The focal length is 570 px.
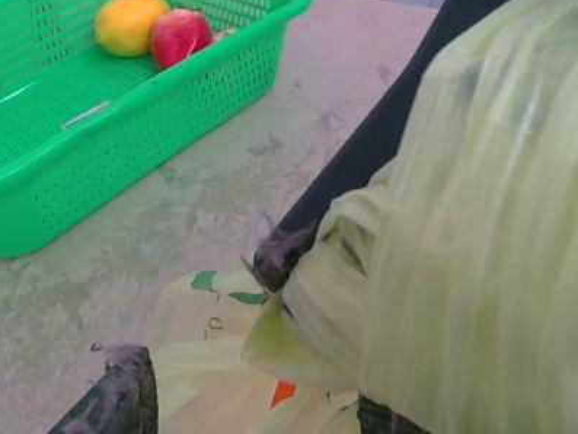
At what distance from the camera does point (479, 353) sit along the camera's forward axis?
71 mm

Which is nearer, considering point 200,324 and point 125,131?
point 200,324

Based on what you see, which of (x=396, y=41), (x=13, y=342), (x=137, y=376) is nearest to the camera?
(x=137, y=376)

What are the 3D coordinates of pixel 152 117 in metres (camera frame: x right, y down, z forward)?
(-0.098, -0.072, 0.398)

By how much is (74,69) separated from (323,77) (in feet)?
0.843

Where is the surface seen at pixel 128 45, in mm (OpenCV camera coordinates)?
(-162, -173, 555)

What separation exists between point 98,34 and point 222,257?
306 mm

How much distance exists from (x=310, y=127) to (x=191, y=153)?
0.107 meters

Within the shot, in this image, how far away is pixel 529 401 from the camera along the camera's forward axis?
68 mm

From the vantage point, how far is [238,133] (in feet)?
1.603

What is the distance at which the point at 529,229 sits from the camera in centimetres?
6.7

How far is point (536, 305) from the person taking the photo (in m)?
0.066

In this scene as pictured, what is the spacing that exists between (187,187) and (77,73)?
221 millimetres

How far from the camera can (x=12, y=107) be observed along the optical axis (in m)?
0.518

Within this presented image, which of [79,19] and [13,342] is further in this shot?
[79,19]

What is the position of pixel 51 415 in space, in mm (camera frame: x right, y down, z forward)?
(-130, 109, 308)

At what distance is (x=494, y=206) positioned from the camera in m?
0.069

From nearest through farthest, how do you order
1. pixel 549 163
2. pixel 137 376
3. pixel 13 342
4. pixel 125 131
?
pixel 549 163, pixel 137 376, pixel 13 342, pixel 125 131

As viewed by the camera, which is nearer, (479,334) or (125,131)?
(479,334)

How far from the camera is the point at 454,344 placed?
0.073 meters

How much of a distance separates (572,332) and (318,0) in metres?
0.677

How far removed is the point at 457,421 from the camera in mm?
74

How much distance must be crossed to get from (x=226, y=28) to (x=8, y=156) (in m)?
0.246
